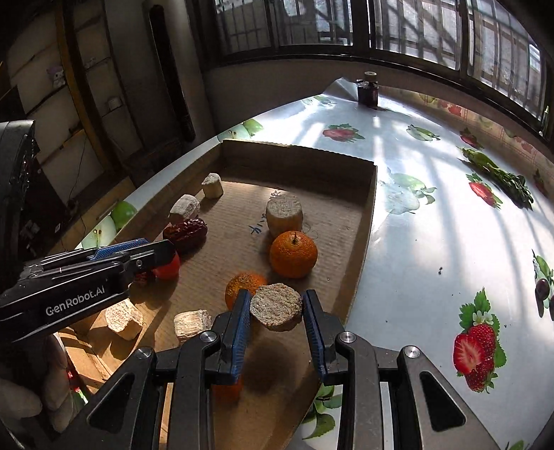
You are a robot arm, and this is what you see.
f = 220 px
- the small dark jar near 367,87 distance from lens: 0.439 m.
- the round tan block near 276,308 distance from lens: 0.108 m.
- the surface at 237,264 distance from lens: 0.175 m.
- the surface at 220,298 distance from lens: 0.154 m.
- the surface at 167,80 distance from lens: 1.267 m.
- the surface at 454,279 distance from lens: 0.141 m.
